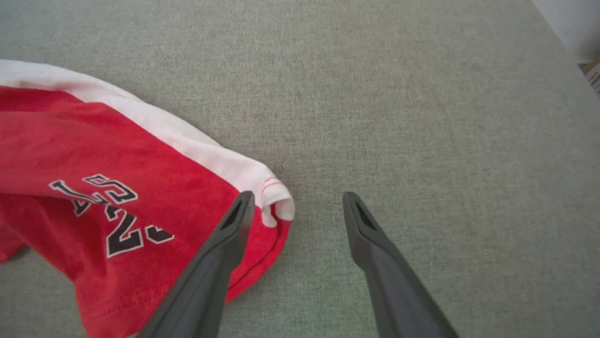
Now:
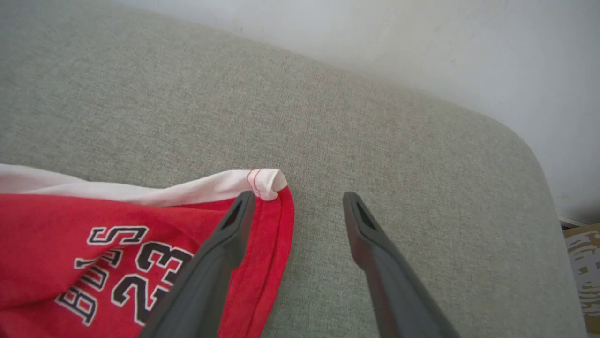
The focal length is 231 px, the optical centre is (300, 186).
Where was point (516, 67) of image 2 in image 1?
out of view
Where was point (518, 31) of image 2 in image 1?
out of view
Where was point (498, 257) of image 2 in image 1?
[465, 14]
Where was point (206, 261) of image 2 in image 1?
on the gripper
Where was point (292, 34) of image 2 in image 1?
out of view
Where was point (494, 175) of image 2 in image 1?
out of view
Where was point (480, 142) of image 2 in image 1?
out of view
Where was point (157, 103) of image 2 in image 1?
out of view
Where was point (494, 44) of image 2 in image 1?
out of view
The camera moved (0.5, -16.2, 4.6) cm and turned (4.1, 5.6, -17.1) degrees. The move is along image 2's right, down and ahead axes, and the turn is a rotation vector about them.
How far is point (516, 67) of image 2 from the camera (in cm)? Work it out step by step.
Same point in image 1: out of view, so can't triangulate
Depth ≈ 30.4 cm
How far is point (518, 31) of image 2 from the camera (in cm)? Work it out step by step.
Same point in image 1: out of view, so can't triangulate
Depth ≈ 26.8 cm
